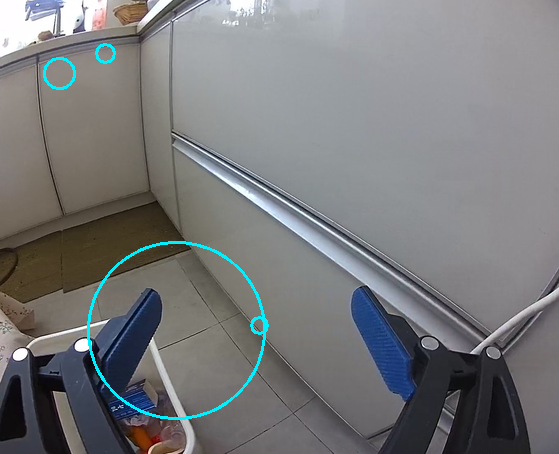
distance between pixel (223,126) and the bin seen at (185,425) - 41.0 cm.
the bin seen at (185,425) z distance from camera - 19.3 cm.
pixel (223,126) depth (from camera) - 37.4 cm.
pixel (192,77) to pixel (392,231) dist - 44.3 cm.
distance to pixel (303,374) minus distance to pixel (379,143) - 21.0 cm.
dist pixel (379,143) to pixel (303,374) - 39.6 cm.
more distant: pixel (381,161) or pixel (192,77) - Pixel (192,77).
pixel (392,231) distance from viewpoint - 21.1 cm.
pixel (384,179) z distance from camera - 20.3 cm.
